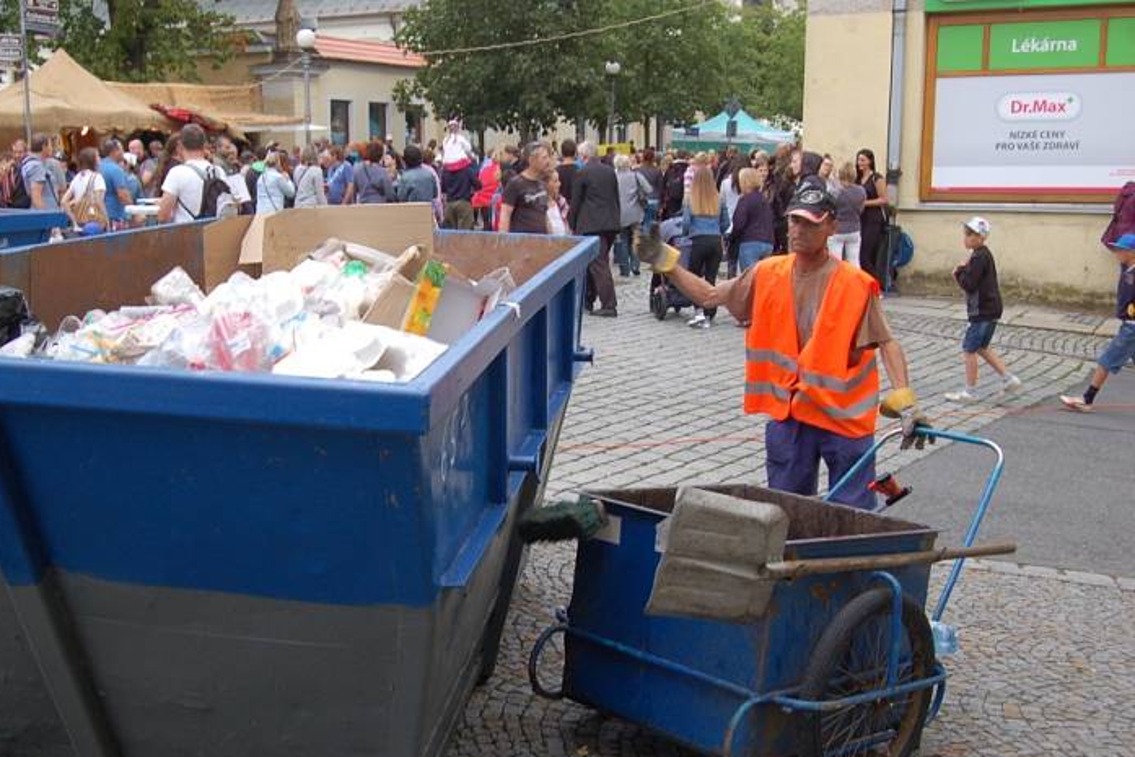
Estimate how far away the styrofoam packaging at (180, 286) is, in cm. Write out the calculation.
Opposite edges: (148, 294), (204, 294)
True size ≈ 19.1 cm
Size in pixels = 204 - 148 = 56 px
Focal length ≈ 1460 px
Distance = focal length * true size / size in pixels = 1460 * 19.1 / 56 = 498.0 cm
